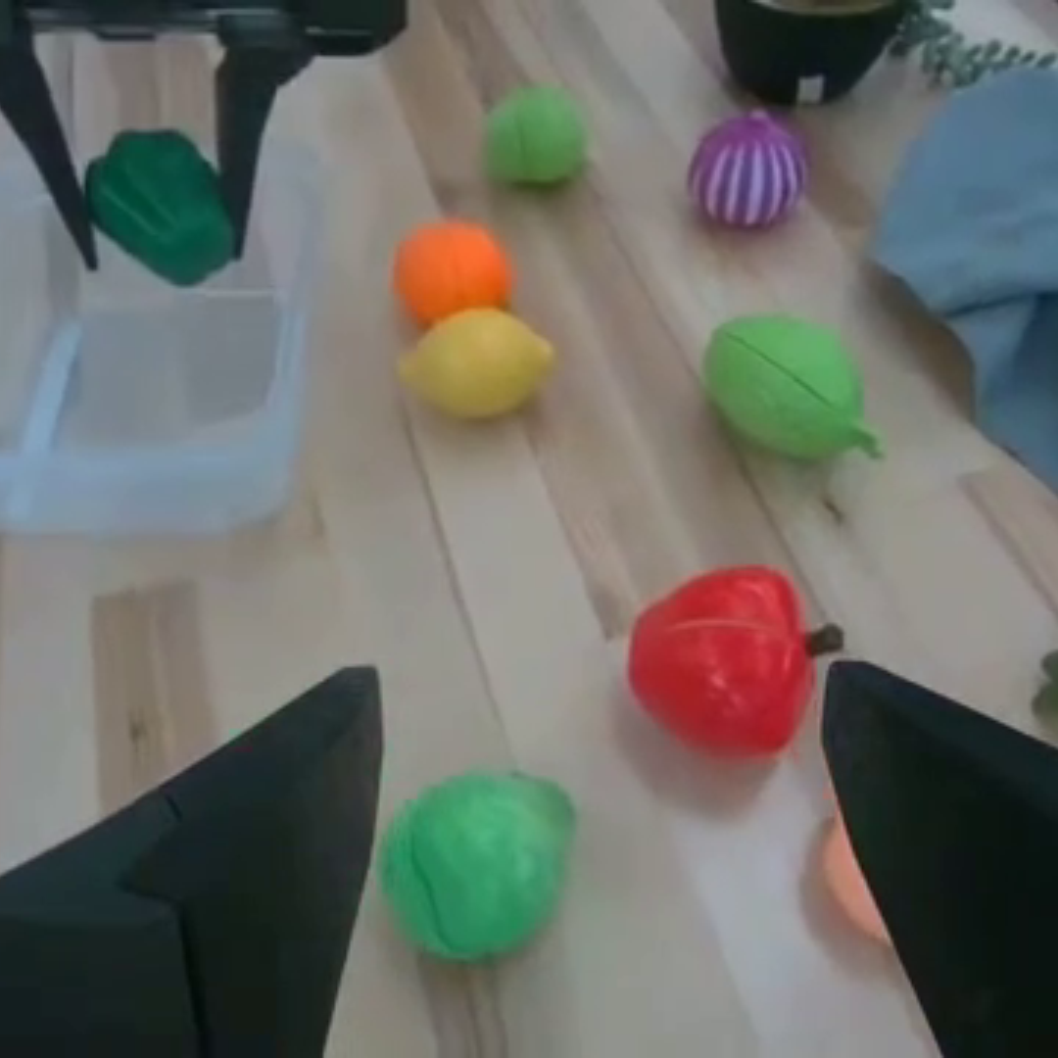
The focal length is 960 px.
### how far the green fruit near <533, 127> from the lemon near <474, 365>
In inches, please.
I get 6 in.

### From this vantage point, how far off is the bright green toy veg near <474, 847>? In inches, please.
Somewhere near 10 in.

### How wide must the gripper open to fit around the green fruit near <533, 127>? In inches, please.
2 in, roughly.

